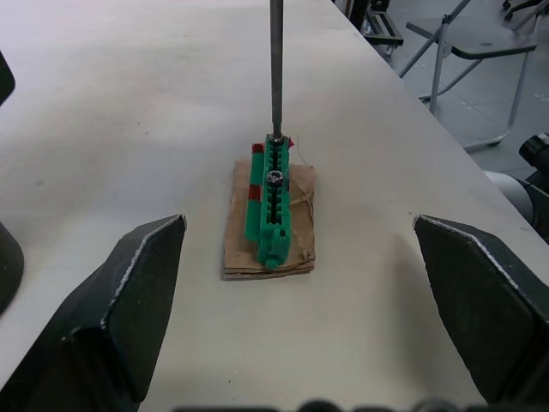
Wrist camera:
[INFO] measured depth of pixel (52, 155): 12.6 cm.
[INFO] pixel (177, 92) or pixel (536, 189) in front: Pixel (177, 92).
[INFO] more distant: pixel (443, 378) or pixel (178, 211): Pixel (178, 211).
[INFO] pixel (536, 189) to pixel (384, 303) straight line: 27.4 cm.
